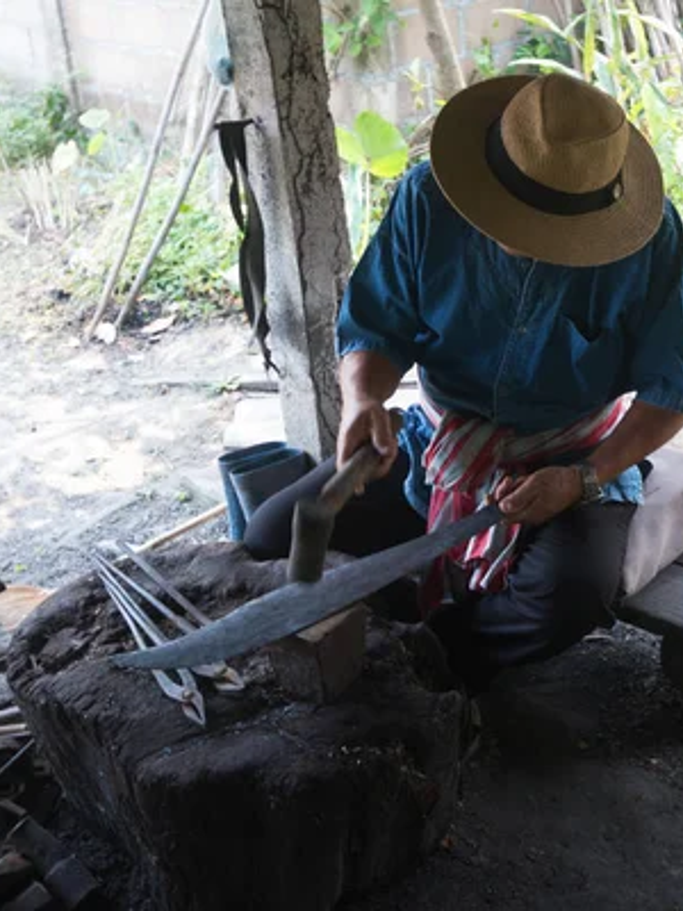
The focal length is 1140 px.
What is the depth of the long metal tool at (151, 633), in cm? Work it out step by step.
Edges: (96, 563), (206, 716)
Physical size across the line of sight ≈ 32.8 cm
Size in pixels = √((206 − 96)² + (716 − 563)²) = 188 px
Distance = focal length × physical size ÷ size in pixels = 1140 × 32.8 ÷ 188 = 198.9 cm
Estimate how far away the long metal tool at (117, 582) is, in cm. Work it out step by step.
Edges: (109, 541), (221, 692)
Physical size across the line of sight ≈ 35.6 cm
Size in pixels = √((221 − 109)² + (692 − 541)²) = 188 px
Distance = focal length × physical size ÷ size in pixels = 1140 × 35.6 ÷ 188 = 215.9 cm
